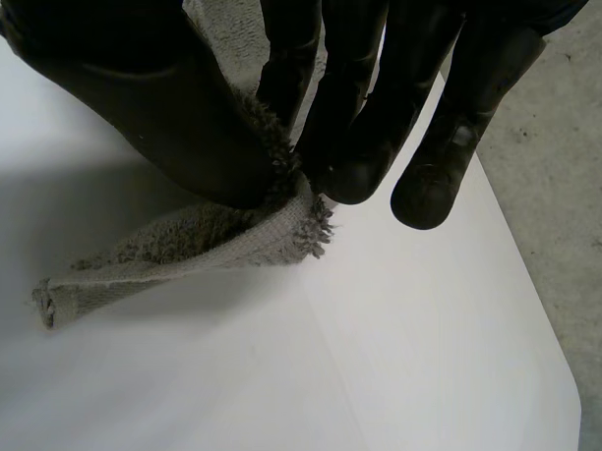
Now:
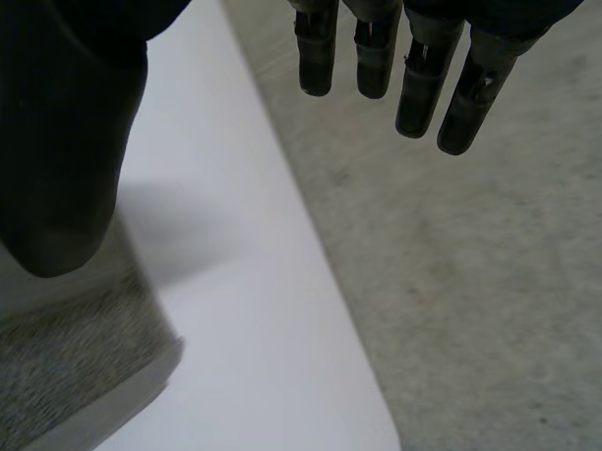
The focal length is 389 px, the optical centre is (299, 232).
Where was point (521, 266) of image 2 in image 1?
out of view
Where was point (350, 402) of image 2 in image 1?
[533, 338]
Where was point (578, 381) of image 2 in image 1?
out of view
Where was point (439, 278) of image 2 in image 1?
out of view
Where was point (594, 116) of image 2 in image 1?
out of view
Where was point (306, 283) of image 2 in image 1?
[490, 231]
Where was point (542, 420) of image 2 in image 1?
out of view
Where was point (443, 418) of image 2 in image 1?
out of view
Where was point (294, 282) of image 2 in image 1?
[482, 229]
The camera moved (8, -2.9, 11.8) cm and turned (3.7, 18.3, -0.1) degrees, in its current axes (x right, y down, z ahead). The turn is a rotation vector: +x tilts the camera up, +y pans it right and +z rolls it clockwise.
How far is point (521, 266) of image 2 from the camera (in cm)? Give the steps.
Match in image 1: out of view, so can't triangulate
Depth by eye ≈ 52.8 cm
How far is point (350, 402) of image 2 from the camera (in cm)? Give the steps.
Match in image 1: (533, 338)
Lens distortion: small
With the camera's turn undone = (533, 338) rotated by (-3.7, -18.3, 0.1) degrees = (389, 351)
Disparity in y = 351 − 402 = -51 px
Pixels from centre = 351 − 232 = 119 px
Depth = (focal length × move down − pixels from centre × move ahead) / disparity = (389 × (-2.9) − 119 × 11.8) / (-51) = (-1128.1 − 1404.2) / (-51) = -2532.3 / (-51) = 49.7 cm
